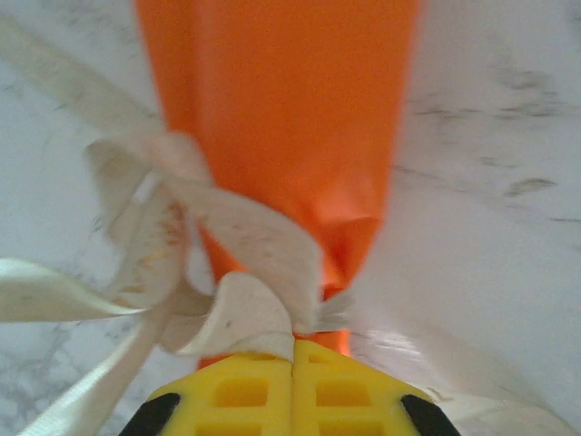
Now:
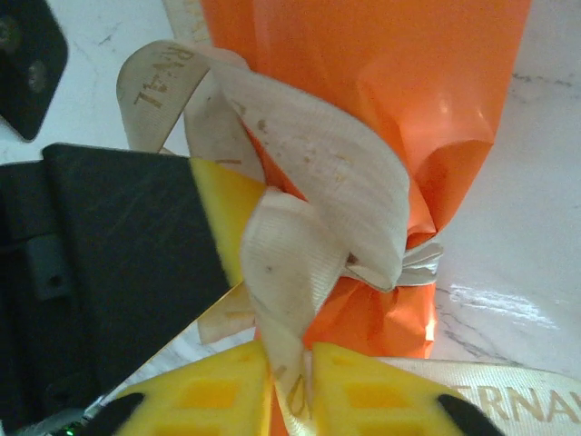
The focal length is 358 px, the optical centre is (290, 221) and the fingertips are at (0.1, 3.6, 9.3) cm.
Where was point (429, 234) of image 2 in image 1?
[339, 289]
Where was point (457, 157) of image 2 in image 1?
[356, 229]
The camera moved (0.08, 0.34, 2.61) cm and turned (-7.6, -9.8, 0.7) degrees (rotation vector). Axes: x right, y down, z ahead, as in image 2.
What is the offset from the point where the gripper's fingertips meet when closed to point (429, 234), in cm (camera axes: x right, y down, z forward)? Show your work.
Match in image 1: (339, 289)
Lens distortion: small
Corrected for the turn = (339, 289) rotated by (7.6, 9.8, -0.7) degrees = (403, 241)
Parallax in x = 403 - 429 = -26 px
Pixels from centre = 403 - 290 = 113 px
Depth = (focal length × move right - pixels from centre × move ahead) / parallax = (358 × 0.08 - 113 × 2.61) / (-26) = (28.64 - 294.93) / (-26) = -266.29 / (-26) = 10.2 cm
Right of the camera = (x - centre x) × depth / focal length = (429 - 290) × 10.2 / 358 = 4.0 cm
Down from the camera = (y - centre y) × depth / focal length = (234 - 221) × 10.2 / 358 = 0.4 cm
Offset = (right, down, depth) - fingertips = (4.0, 0.4, 10.2) - (0.1, 3.6, 9.3) = (3.9, -3.2, 0.9) cm
If I closed now, would that point be between the fingertips? no
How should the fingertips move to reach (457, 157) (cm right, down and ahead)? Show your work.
Match in image 1: (356, 229)
Lens distortion: small
Corrected for the turn = (356, 229) rotated by (7.6, 9.8, -0.7) degrees = (423, 179)
Parallax in x = 423 - 457 = -34 px
Pixels from centre = 423 - 290 = 133 px
Depth = (focal length × move right - pixels from centre × move ahead) / parallax = (358 × 0.08 - 133 × 2.61) / (-34) = (28.64 - 347.13) / (-34) = -318.49 / (-34) = 9.4 cm
Right of the camera = (x - centre x) × depth / focal length = (457 - 290) × 9.4 / 358 = 4.4 cm
Down from the camera = (y - centre y) × depth / focal length = (157 - 221) × 9.4 / 358 = -1.7 cm
Offset = (right, down, depth) - fingertips = (4.4, -1.7, 9.4) - (0.1, 3.6, 9.3) = (4.3, -5.3, 0.1) cm
If I closed now, would that point be between the fingertips? no
